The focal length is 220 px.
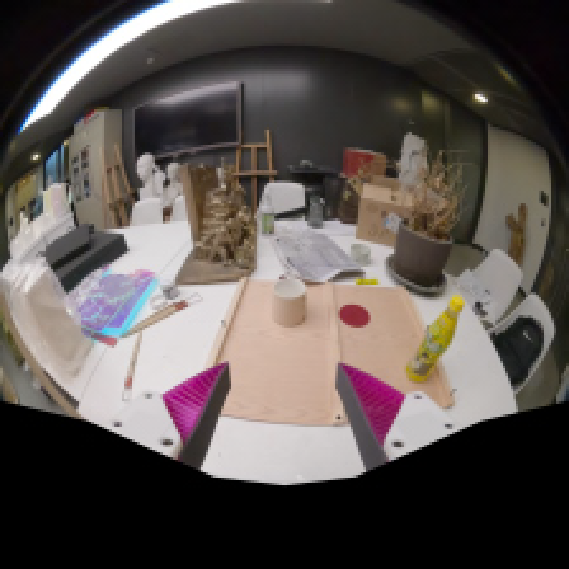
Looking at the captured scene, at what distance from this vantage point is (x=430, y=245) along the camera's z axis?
0.598 m

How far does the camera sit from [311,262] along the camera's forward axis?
83.9 cm

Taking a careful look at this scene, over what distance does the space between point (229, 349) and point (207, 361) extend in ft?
0.234

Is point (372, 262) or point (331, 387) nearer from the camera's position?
point (331, 387)

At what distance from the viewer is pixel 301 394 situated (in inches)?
16.29

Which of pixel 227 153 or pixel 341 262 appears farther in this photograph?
pixel 227 153

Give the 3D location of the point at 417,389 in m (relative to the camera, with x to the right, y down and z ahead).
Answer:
(0.303, 0.242, 0.394)

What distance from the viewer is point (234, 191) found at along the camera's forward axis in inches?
34.64

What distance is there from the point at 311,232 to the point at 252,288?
1.665 feet

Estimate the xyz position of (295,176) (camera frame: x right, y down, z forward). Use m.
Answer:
(0.128, -1.242, 2.366)

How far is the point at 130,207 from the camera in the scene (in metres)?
2.376

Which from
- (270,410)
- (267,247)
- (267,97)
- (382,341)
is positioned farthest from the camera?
(267,97)

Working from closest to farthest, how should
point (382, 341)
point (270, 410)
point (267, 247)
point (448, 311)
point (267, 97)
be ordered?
1. point (448, 311)
2. point (270, 410)
3. point (382, 341)
4. point (267, 247)
5. point (267, 97)

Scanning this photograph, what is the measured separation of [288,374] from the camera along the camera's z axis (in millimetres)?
455

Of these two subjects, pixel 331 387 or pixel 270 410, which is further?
pixel 331 387

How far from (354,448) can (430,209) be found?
749 millimetres

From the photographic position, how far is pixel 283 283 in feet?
1.940

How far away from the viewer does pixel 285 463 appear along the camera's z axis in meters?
0.292

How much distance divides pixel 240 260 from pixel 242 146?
2085 millimetres

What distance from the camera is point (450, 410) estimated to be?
32.9 cm

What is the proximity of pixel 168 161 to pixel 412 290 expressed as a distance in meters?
2.886

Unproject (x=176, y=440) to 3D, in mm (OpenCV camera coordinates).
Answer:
(-44, 63, 64)

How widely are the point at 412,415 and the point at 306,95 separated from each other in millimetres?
2866
